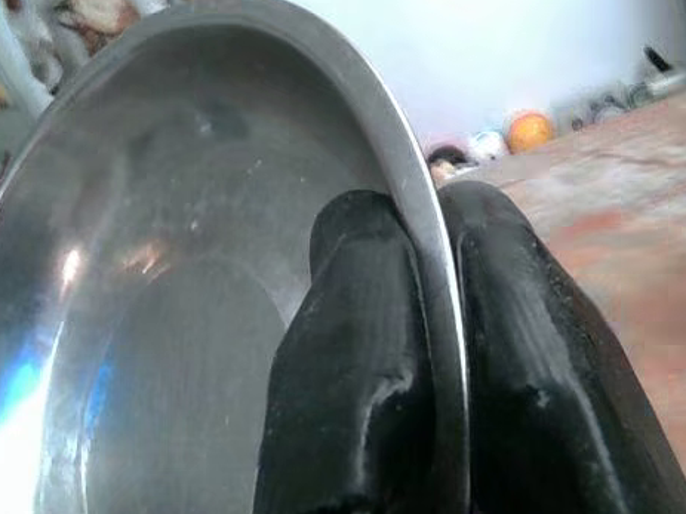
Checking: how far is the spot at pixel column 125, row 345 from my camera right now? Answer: About 18.4 cm
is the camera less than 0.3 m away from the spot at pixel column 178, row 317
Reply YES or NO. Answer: YES
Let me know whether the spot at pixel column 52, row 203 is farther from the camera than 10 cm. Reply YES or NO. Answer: YES
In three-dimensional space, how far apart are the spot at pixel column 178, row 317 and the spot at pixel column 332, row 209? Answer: About 9.4 cm
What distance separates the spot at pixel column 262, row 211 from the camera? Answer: About 14.7 cm
